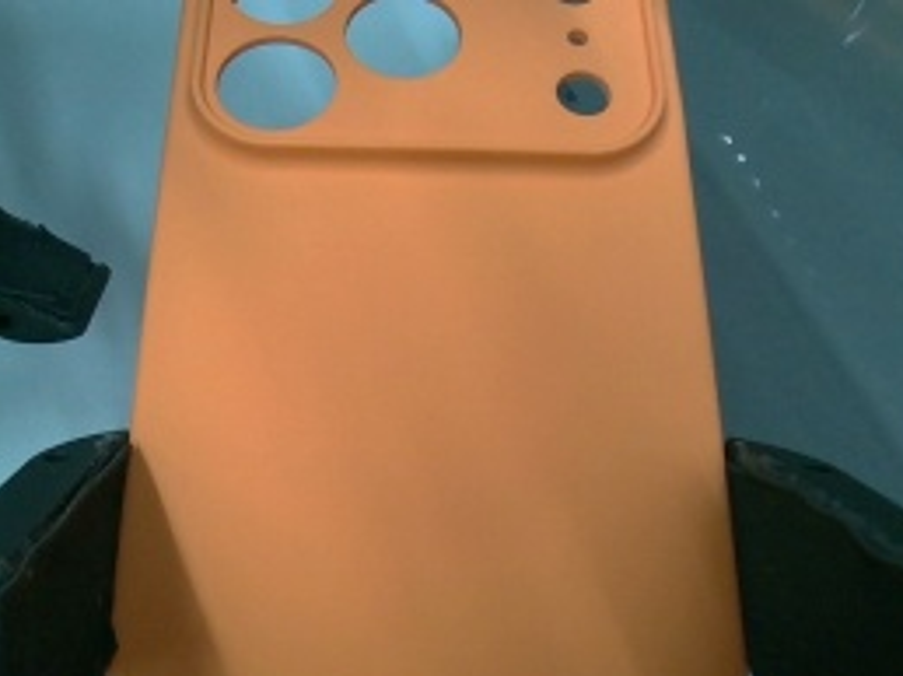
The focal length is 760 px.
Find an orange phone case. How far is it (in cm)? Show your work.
Location: (432, 656)
Edges: (134, 420), (719, 420)
Size in the image = 719 - 134 = 585 px
Real size: about 6.4 cm
Depth = focal length * real size / size in the image = 760 * 6.4 / 585 = 8.3 cm
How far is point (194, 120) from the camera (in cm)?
9.3
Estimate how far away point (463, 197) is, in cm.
8.9
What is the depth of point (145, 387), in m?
0.085
